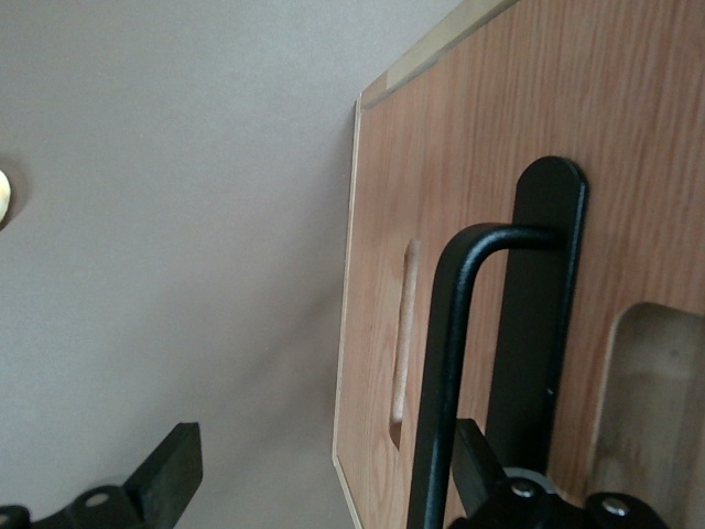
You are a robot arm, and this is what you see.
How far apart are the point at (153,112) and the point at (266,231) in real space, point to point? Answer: Roughly 11.8 cm in a straight line.
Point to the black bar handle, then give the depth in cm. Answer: (441,363), 12.3 cm
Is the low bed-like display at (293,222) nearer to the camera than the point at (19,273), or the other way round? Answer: The camera can't see the low bed-like display from here.
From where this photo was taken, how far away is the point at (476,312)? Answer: That's 16.3 cm.
